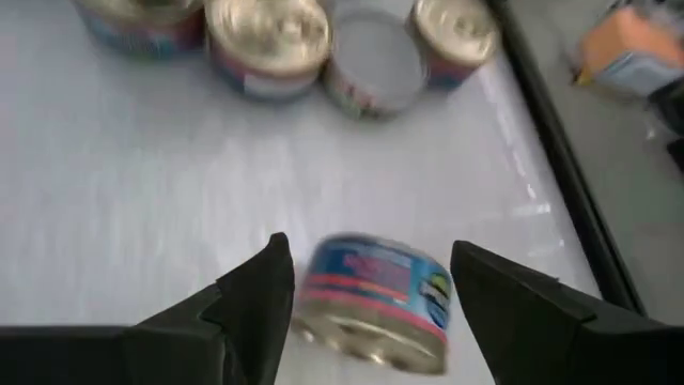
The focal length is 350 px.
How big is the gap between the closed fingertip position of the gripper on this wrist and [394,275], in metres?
0.041

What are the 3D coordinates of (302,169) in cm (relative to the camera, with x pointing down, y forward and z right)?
(-1.7, 24.8, -3.1)

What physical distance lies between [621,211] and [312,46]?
199.6 cm

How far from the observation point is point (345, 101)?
10.47 inches

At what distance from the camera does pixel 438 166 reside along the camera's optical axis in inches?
11.41

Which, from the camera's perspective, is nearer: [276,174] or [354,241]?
[354,241]

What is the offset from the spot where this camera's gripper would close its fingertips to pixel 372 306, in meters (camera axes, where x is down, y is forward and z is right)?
(0.026, 0.028, 0.000)

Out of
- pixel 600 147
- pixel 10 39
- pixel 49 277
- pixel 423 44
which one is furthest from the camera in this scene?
pixel 600 147

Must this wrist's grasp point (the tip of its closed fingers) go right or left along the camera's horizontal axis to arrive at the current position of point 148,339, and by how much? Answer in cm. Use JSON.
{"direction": "left", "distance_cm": 3.3}

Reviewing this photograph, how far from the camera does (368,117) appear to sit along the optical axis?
0.906 feet

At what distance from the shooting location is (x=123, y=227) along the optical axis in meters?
0.198

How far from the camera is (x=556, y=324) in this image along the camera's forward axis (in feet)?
0.206

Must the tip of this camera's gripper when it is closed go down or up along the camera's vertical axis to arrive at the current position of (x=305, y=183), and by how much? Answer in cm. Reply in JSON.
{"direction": "up", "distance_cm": 2.6}

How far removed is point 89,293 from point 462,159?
27.8 cm

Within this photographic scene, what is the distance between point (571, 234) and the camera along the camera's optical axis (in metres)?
0.310

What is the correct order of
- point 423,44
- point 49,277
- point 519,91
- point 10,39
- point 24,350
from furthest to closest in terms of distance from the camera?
point 519,91, point 423,44, point 10,39, point 49,277, point 24,350

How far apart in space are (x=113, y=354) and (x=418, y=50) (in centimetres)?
29.7

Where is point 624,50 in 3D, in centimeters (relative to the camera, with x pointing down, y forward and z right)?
(-74.5, 178.8, 145.3)

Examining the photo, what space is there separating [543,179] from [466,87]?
114 millimetres

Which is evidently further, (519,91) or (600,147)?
(600,147)

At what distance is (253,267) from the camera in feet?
0.270

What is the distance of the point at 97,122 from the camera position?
21.4 centimetres

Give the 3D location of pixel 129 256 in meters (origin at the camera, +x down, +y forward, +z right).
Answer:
(0.035, 0.193, -0.122)

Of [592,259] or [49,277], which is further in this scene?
[592,259]

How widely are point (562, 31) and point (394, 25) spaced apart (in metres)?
2.371

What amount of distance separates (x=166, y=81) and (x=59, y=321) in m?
0.158

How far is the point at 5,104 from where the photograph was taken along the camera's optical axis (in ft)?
0.662
